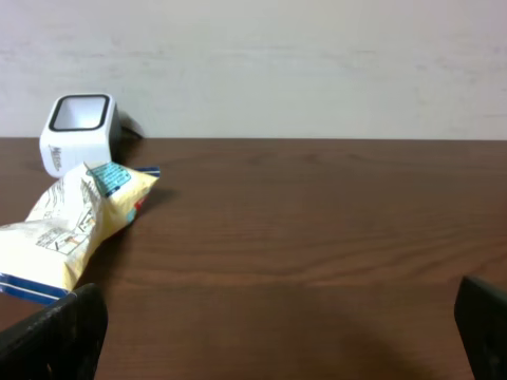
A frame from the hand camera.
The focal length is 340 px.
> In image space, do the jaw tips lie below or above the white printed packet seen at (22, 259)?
In the photo, the jaw tips are below the white printed packet seen at (22, 259).
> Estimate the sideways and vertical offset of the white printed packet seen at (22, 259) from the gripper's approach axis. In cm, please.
Move the gripper 20 cm left and 9 cm down.
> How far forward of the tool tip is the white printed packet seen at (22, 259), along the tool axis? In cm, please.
Approx. 14 cm.
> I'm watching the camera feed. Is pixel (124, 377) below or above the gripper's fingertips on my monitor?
In the photo, pixel (124, 377) is below the gripper's fingertips.
